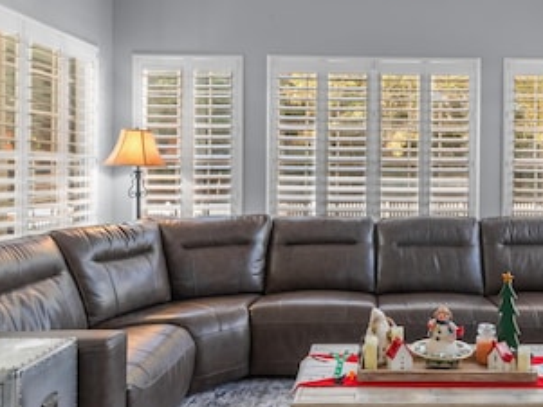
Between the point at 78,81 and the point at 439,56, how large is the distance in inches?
110

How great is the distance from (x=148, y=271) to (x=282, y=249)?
3.11 feet

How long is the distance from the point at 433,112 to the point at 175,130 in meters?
2.15

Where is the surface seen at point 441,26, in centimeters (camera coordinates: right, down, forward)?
(141, -148, 459)

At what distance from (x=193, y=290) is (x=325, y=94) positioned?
6.17 feet

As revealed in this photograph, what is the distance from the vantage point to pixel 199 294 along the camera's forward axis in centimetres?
429

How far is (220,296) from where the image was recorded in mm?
4241

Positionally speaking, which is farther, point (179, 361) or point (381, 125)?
point (381, 125)

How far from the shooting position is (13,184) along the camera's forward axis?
3.82 meters

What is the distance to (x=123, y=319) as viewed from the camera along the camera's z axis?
12.1 ft

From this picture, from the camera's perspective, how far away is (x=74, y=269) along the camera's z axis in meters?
3.59

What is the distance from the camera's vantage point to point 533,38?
176 inches

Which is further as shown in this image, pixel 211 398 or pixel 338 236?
pixel 338 236

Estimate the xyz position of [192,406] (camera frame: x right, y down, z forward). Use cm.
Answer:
(-43, 116, 352)

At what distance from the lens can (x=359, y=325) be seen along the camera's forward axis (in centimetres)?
369

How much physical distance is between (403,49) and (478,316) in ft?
7.59

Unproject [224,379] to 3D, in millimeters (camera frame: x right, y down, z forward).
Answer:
(-261, 1080, 3728)

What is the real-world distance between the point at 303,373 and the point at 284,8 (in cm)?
326

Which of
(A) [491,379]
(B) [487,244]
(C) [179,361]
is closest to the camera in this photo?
(A) [491,379]

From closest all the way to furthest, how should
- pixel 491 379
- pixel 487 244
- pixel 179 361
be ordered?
pixel 491 379 < pixel 179 361 < pixel 487 244

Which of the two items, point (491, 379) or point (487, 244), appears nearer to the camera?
point (491, 379)

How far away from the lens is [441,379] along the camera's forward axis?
2.34 metres

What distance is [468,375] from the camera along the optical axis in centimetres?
232
